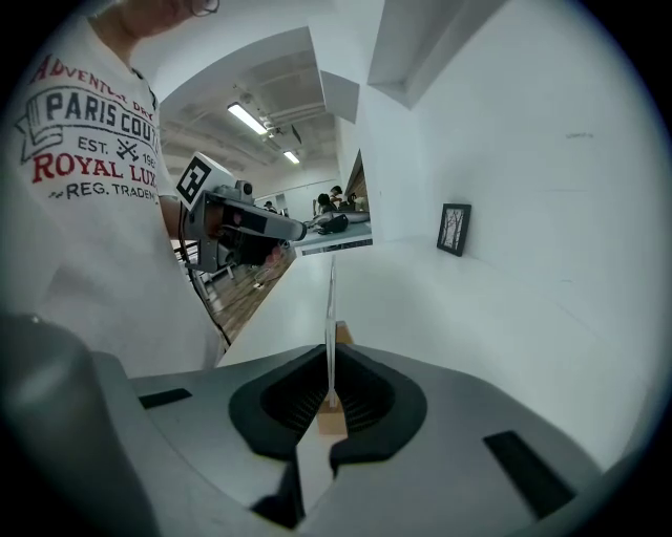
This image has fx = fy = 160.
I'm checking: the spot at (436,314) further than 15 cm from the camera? Yes.
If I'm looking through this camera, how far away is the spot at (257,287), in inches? About 90.3 in.
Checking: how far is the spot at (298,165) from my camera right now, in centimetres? About 430.8 cm.
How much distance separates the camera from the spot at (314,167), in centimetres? About 431.0 cm.
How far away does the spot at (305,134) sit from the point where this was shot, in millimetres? About 3276 mm.
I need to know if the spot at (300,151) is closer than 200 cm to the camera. No.
